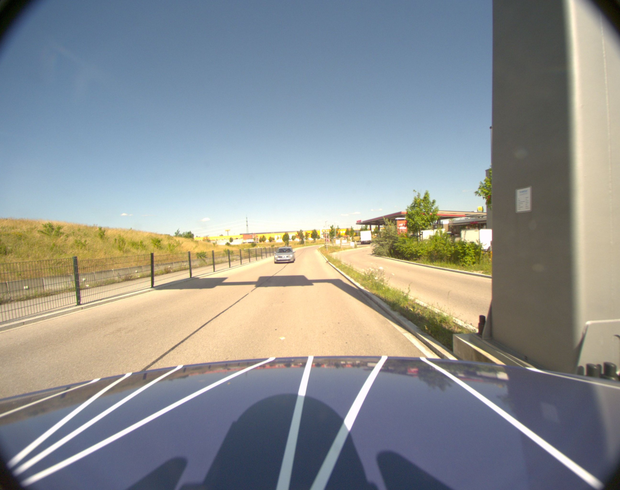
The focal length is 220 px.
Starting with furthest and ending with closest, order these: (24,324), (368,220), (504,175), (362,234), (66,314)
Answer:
(368,220)
(362,234)
(66,314)
(24,324)
(504,175)

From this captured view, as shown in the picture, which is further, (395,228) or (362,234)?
(362,234)

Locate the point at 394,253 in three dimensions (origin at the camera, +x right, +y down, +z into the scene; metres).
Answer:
(7.73, 0.60, 20.30)

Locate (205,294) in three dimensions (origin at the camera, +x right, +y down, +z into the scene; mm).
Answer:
(-3855, 1723, 7914)

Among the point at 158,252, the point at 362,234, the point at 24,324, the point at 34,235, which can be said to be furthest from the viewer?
the point at 362,234

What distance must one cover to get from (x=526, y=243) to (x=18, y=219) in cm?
3515

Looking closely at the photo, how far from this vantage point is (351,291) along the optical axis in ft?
25.7

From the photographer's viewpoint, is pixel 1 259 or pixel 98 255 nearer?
pixel 1 259

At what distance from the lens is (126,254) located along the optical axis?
19.2m

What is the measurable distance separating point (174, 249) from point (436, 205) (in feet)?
92.3

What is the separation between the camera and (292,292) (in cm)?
797

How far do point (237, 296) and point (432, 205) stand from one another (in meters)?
15.1

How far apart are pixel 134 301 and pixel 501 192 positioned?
9.53 m

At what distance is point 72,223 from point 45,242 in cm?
1276

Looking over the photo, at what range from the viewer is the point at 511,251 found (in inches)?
80.1

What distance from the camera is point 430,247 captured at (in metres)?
15.5

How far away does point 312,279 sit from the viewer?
35.2 feet

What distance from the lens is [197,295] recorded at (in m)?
7.82

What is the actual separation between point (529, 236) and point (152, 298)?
9.46 metres

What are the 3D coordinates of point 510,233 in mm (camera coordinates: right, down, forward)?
(1855, -128, 2023)

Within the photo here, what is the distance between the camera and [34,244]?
1488 centimetres

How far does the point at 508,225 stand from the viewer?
6.72 ft

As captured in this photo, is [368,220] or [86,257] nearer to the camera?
[86,257]
